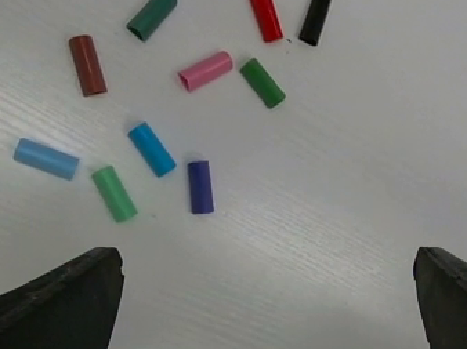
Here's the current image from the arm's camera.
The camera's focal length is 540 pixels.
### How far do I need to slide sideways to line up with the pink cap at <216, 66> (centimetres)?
Around 3.5 cm to the left.

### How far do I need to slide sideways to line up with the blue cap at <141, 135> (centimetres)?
Around 7.4 cm to the left.

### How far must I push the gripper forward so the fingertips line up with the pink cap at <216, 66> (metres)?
The pink cap at <216, 66>: 0.172 m.

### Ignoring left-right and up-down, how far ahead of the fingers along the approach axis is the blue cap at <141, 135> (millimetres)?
132 mm forward.

